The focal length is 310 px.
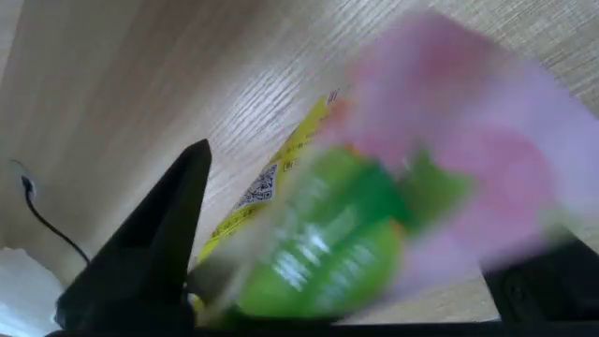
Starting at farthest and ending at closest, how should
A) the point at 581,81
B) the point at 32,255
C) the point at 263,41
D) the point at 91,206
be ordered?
the point at 32,255
the point at 91,206
the point at 263,41
the point at 581,81

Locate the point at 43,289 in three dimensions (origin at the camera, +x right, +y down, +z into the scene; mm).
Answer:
(-394, 189, 465)

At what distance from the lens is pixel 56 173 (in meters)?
0.41

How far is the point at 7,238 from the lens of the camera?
537mm

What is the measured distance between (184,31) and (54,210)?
362 mm

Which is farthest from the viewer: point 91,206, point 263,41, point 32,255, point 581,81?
point 32,255

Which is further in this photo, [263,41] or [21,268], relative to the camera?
[21,268]

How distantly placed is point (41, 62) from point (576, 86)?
0.50 metres

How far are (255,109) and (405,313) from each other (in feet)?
0.70

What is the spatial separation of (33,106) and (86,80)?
0.384 ft

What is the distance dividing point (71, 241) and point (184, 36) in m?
0.37

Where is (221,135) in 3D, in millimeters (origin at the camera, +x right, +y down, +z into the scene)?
(-70, -29, 275)

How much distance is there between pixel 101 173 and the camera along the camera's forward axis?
14.42 inches

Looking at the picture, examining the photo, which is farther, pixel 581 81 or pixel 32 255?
pixel 32 255

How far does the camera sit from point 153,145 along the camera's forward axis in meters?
0.32

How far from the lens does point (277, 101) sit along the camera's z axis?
0.24 metres

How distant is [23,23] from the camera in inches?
12.91

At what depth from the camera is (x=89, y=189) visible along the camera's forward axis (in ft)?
1.27

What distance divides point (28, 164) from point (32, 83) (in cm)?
13.1

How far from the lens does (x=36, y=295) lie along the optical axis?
0.45 meters

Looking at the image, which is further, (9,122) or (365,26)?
(9,122)

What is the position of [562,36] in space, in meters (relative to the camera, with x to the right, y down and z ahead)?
(0.151, -0.075, 0.174)

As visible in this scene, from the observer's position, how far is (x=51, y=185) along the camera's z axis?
16.63 inches
